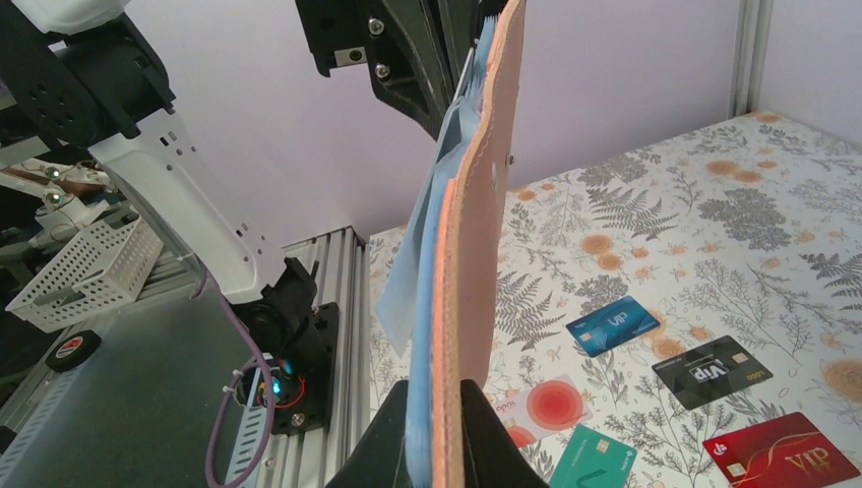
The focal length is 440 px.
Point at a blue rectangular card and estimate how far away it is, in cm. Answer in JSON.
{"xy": [620, 320], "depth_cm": 48.3}
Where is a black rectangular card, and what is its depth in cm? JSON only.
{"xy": [714, 370], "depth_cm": 40.8}
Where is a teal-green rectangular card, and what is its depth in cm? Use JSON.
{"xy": [597, 460], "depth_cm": 37.8}
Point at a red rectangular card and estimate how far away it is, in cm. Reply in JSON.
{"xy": [780, 452], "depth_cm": 34.1}
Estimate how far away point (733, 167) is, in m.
0.631
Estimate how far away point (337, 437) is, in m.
0.473
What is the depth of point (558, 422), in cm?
41.4
